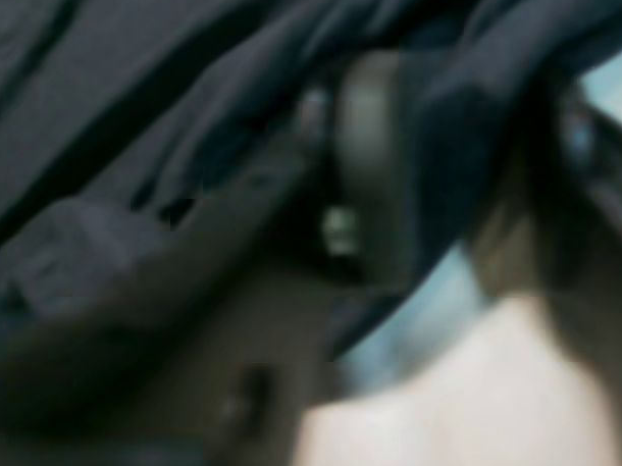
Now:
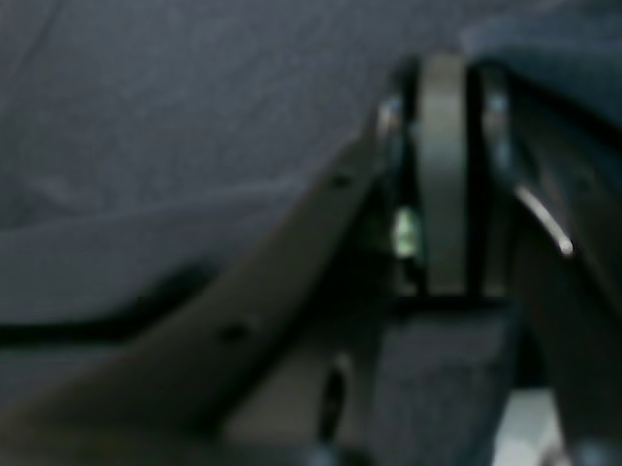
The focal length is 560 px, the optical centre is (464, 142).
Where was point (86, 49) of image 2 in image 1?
out of view
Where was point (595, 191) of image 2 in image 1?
on the gripper
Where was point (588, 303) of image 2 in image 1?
on the gripper
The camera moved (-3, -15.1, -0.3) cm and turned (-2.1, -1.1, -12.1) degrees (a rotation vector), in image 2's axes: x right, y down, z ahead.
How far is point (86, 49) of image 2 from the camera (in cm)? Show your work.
Same point in image 1: out of view, so can't triangulate
Depth ≈ 34.5 cm
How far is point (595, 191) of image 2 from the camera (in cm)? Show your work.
Same point in image 1: it moves with the camera, so can't triangulate
Depth ≈ 8.1 cm
